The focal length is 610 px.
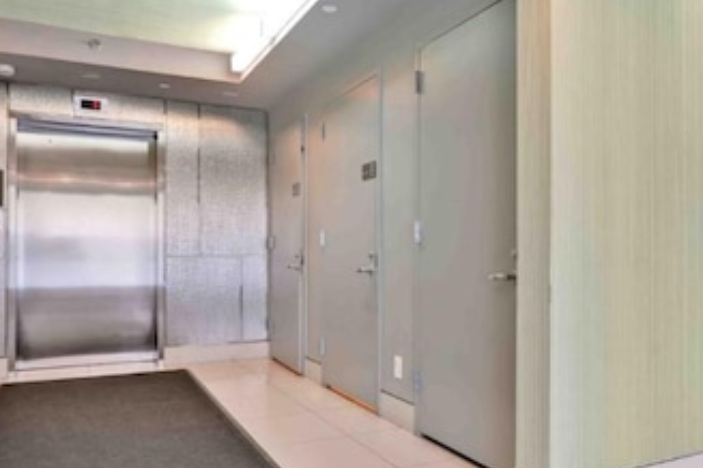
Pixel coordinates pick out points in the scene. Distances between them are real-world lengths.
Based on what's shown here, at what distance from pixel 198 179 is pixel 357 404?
10.4ft

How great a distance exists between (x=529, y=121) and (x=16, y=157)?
16.8 feet

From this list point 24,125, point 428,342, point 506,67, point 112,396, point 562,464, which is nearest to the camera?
point 562,464

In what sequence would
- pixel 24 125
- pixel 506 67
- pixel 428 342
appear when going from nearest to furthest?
pixel 506 67
pixel 428 342
pixel 24 125

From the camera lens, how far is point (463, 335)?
10.6 feet

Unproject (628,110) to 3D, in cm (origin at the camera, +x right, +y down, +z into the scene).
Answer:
(124, -55, 259)

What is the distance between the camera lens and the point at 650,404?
2.59 meters

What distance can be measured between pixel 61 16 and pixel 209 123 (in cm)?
182

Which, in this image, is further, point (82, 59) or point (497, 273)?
point (82, 59)

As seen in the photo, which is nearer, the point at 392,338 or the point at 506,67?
the point at 506,67

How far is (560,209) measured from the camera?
95.4 inches

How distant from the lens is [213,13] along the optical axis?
4856 millimetres

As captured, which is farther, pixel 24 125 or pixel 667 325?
pixel 24 125

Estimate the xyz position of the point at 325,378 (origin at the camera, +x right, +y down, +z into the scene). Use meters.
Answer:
(-0.18, 1.20, 5.09)

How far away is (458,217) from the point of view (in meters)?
3.30

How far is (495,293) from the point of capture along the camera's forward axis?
2980 millimetres

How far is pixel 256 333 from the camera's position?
6.70 meters

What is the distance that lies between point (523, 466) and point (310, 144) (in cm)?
366

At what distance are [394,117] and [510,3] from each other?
4.21ft

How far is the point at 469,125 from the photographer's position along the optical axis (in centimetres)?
321

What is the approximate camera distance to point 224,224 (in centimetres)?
664

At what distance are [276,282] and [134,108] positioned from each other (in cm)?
219

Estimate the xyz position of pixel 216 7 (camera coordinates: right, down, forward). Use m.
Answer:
(-0.96, -1.67, 4.72)
